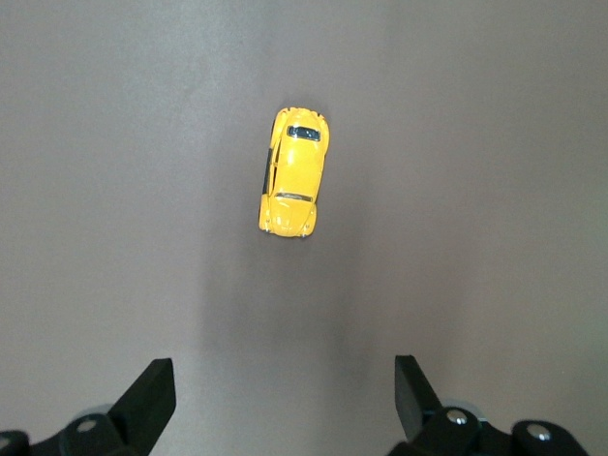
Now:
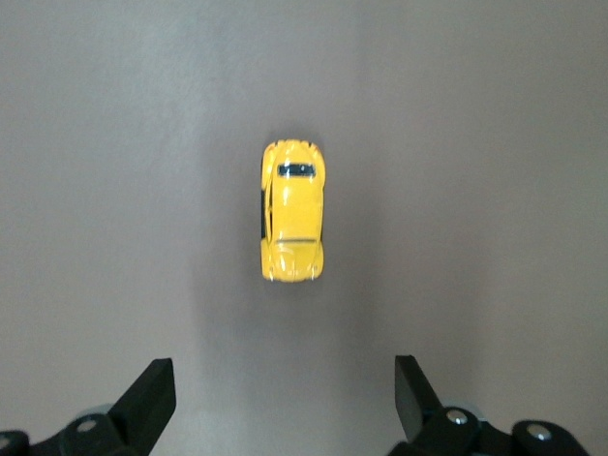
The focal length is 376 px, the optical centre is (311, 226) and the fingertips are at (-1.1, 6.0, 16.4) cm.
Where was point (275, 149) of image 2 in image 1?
[287, 113]
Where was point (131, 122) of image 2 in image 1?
[162, 68]
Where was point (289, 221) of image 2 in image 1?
[290, 178]
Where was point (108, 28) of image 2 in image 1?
out of view
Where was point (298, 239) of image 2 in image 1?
[296, 195]
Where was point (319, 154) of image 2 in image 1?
[326, 124]
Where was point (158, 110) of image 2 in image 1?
[187, 62]
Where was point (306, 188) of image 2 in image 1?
[310, 150]
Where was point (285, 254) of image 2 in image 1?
[282, 207]
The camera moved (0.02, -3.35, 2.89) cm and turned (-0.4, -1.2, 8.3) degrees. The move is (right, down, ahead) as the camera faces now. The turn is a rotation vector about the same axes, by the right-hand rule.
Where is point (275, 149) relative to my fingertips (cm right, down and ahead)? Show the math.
Match in image 1: (287, 113)
Lens distortion: small
Without the rotation = (287, 113) rotated by (0.4, 1.2, -8.3) degrees = (279, 114)
Disparity in y = 114 − 149 = -35 px
Pixels from centre = 114 − 226 = -112 px
Depth = (focal length × move down − pixels from centre × move ahead) / disparity = (376 × (-3.35) − (-112) × 2.89) / (-35) = (-1259.6 − (-323.68)) / (-35) = -935.92 / (-35) = 26.7 cm
Right of the camera = (x − centre x) × depth / focal length = (275 − 311) × 26.7 / 376 = -2.6 cm
Down from the camera = (y − centre y) × depth / focal length = (149 − 226) × 26.7 / 376 = -5.5 cm
From the fingertips = (right, down, depth) − fingertips = (-2.6, -5.5, 26.7) − (-1.1, 6.0, 16.4) = (-1.5, -11.5, 10.3) cm
Would closing now pinch that exact spot? no
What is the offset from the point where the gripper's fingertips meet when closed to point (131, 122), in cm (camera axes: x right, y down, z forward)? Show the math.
Match in image 1: (162, 68)
Lens distortion: small
Without the rotation = (162, 68) rotated by (0.4, 1.2, -8.3) degrees = (149, 89)
Disparity in y = 89 − 122 = -33 px
Pixels from centre = 89 − 226 = -137 px
Depth = (focal length × move down − pixels from centre × move ahead) / disparity = (376 × (-3.35) − (-137) × 2.89) / (-33) = (-1259.6 − (-395.93)) / (-33) = -863.67 / (-33) = 26.2 cm
Right of the camera ≈ -12.7 cm
Down from the camera ≈ -7.3 cm
From the fingertips = (right, down, depth) − fingertips = (-12.7, -7.3, 26.2) − (-1.1, 6.0, 16.4) = (-11.6, -13.3, 9.8) cm
Would closing now pinch that exact spot? no
